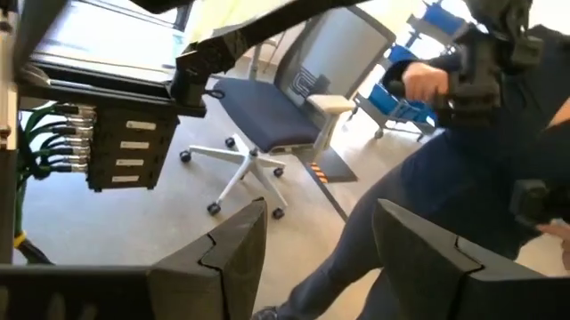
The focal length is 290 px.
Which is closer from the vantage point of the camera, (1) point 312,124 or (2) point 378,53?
(2) point 378,53

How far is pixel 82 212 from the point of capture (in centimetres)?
114.5

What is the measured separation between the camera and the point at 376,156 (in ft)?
9.621

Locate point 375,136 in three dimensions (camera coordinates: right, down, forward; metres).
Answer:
(1.028, -0.311, 3.376)

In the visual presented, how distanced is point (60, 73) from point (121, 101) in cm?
8.9

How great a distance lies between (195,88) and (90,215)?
0.973 metres

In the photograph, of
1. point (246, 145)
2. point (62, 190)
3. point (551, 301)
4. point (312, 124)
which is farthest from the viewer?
point (246, 145)

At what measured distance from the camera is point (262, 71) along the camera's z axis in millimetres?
1578

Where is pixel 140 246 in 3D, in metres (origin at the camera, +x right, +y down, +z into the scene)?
(-0.592, 0.337, 1.150)

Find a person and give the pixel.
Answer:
[463,133]

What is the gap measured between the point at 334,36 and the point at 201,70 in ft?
3.543

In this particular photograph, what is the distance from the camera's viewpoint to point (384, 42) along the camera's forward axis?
124.8 centimetres

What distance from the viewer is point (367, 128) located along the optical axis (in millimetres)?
3474

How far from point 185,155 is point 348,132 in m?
1.942

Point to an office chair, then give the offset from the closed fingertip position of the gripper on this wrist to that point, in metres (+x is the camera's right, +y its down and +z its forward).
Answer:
(258, 124), offset (-0.135, -0.184, 1.144)

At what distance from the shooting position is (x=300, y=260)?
1.496m

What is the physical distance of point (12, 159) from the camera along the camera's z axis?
1.037 feet

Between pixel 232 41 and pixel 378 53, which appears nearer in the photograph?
pixel 232 41

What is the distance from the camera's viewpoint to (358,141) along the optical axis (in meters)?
3.020
